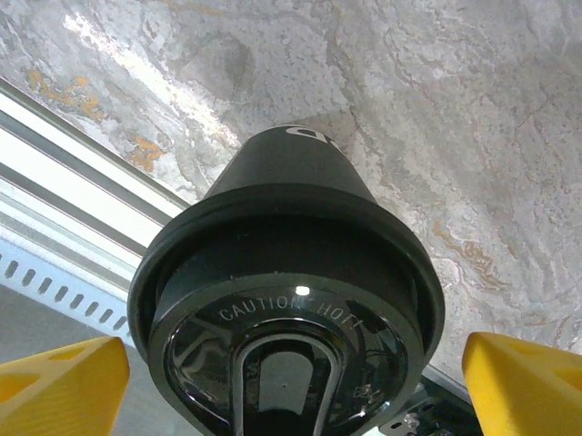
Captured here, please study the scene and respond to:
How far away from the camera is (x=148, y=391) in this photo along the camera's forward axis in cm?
30.1

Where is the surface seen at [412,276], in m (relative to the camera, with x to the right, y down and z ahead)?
(0.031, 0.015, 0.091)

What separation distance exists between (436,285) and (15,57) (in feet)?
0.67

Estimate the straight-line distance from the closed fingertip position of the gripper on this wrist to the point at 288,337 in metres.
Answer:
0.01

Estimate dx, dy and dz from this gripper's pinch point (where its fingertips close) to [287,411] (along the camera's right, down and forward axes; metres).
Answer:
(-0.002, 0.018, 0.004)

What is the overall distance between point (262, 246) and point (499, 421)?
67 millimetres

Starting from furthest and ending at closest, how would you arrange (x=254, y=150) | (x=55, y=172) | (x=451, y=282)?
(x=451, y=282)
(x=55, y=172)
(x=254, y=150)

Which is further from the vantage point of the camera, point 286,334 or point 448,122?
point 448,122

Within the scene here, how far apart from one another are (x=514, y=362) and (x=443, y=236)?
15.0cm

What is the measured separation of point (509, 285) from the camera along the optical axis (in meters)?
0.23

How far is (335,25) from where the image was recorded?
0.16 meters

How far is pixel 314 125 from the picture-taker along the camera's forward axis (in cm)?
18.1

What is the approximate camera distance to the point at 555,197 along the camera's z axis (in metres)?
0.20

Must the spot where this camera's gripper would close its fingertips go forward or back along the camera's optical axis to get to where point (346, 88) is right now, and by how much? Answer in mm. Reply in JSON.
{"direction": "forward", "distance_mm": 78}

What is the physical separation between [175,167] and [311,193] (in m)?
0.13

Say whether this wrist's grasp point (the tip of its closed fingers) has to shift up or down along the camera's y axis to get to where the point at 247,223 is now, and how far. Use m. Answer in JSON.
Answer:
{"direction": "up", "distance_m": 0.034}

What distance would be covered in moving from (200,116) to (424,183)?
12.5 cm

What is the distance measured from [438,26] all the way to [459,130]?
5.1 centimetres

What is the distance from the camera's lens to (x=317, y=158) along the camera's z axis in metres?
0.12

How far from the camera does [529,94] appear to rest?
172mm

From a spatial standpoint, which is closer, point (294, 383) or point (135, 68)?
point (294, 383)

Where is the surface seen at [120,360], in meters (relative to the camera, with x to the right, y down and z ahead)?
(-0.045, 0.037, 0.092)

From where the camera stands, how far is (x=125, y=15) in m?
0.16

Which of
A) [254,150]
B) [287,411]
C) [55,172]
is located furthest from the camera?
[55,172]

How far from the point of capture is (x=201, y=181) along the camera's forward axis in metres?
0.20

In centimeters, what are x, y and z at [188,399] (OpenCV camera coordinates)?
(-2.9, 5.0, 9.8)

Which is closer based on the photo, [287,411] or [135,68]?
[287,411]
